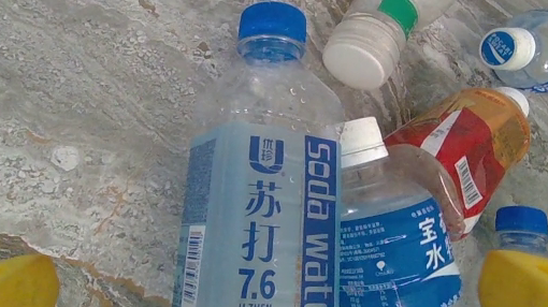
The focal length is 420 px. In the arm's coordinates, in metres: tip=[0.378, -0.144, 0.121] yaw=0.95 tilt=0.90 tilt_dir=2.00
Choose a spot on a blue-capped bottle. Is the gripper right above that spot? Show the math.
Blue-capped bottle: pixel (255, 259)
Spot straight below the gripper: (137, 263)
Error right in the image ~ 0.025 m
Error up in the image ~ 0.002 m
Image right, in the arm's axes = (cos(yaw), sin(yaw)) = (cos(0.95), sin(0.95)) = (0.582, 0.813)
Image up, in the arm's axes = (-sin(yaw), cos(yaw)) = (-0.813, 0.582)
Move = error right * image right + error up * image up = 0.025 * (0.582, 0.813) + 0.002 * (-0.813, 0.582) = (0.013, 0.021) m
Target = tip + move = (0.378, -0.144) + (0.013, 0.021) = (0.391, -0.123) m
Length of the move = sqrt(0.013**2 + 0.021**2) = 0.025 m
Lined up (within 0.02 m)? 0.025 >= 0.02, so no
